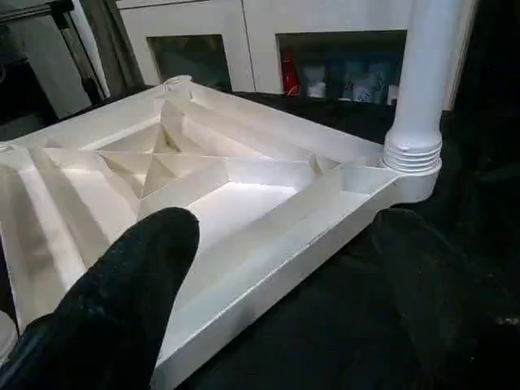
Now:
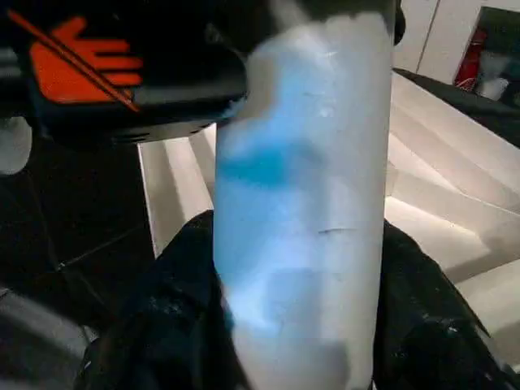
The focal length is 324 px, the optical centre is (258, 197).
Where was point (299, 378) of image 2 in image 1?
out of view
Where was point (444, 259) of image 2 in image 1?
[267, 209]
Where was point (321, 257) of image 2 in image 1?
out of view
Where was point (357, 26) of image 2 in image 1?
out of view
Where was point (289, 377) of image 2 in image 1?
out of view
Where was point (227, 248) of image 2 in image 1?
out of view
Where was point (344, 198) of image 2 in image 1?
out of view
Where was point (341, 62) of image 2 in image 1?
out of view
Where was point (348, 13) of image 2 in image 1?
out of view
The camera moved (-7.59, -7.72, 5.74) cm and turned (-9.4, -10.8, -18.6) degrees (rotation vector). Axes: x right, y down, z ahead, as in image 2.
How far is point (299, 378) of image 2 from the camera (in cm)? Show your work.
In image 1: out of view, so can't triangulate
Depth ≈ 7.1 cm
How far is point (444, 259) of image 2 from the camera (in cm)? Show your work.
In image 1: (267, 209)
Lens distortion: small
With the camera's turn undone = (267, 209) rotated by (9.4, 10.8, 18.6) degrees = (333, 168)
Parallax in x = 333 − 444 = -111 px
Pixels from centre = 333 − 258 = 75 px
Depth = (focal length × move right − pixels from centre × move ahead) ÷ parallax = (324 × (-7.59) − 75 × 5.74) ÷ (-111) = (-2459.16 − 430.5) ÷ (-111) = -2889.66 ÷ (-111) = 26.0 cm
